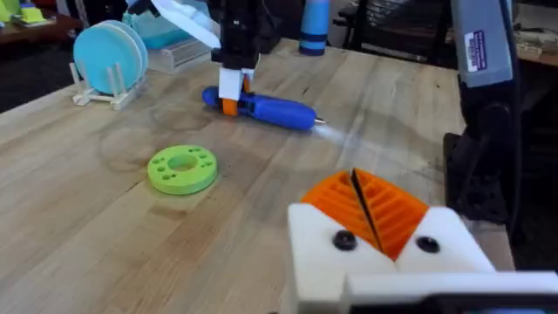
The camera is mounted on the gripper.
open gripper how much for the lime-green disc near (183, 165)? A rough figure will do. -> My estimate is 9 centimeters.
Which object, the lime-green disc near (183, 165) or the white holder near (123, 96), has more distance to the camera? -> The white holder is the farther one.
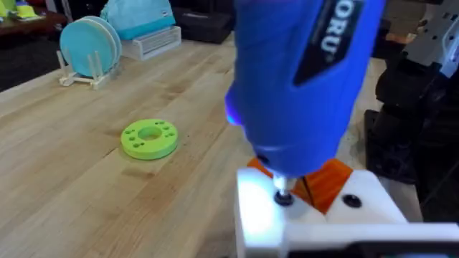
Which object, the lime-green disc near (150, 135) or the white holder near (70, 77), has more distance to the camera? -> The white holder is the farther one.
